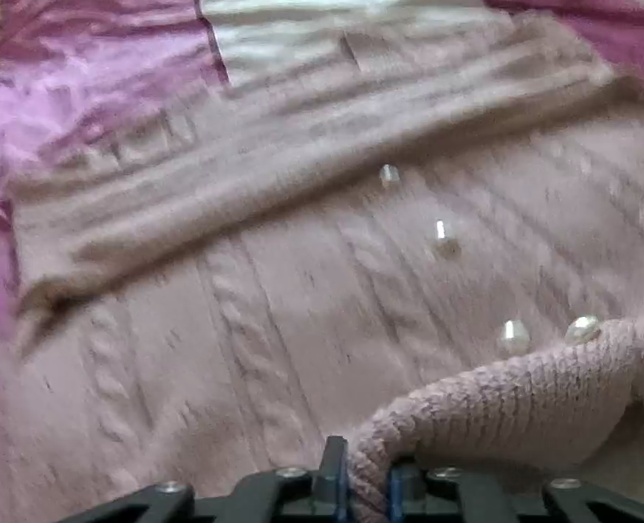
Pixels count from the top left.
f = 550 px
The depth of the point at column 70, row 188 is 38cm.
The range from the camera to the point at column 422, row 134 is 33cm.
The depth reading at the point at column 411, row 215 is 29cm.
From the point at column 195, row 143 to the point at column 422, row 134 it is 17cm.
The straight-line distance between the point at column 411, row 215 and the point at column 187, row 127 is 23cm.
